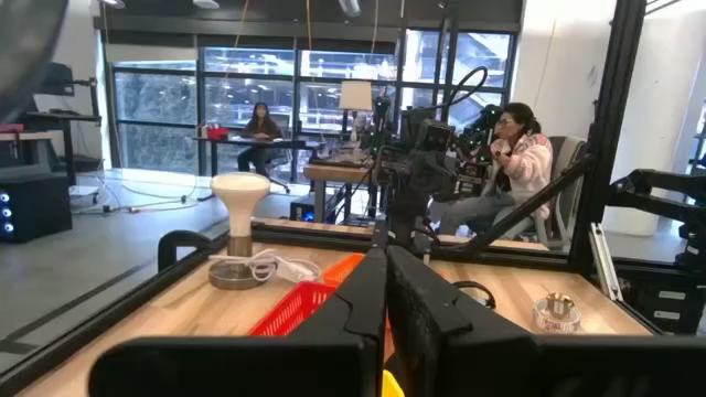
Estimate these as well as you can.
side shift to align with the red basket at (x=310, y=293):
left: 7.1 cm
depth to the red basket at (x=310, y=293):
47.3 cm
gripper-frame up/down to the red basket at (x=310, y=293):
down: 22.0 cm
